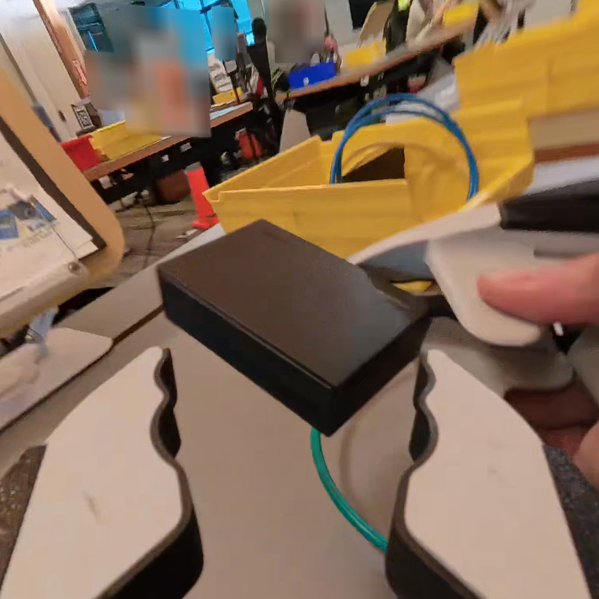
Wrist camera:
Given 970 mm, is point x=145, y=338 nearer the camera than that? Yes.
Is it point x=163, y=437 or point x=512, y=389 that's closer to the camera? Point x=163, y=437.
camera to point x=205, y=307 distance pls
I need it in millimeters. 142 mm.
Camera-to-point x=84, y=351 range, in millimeters? 497 mm.
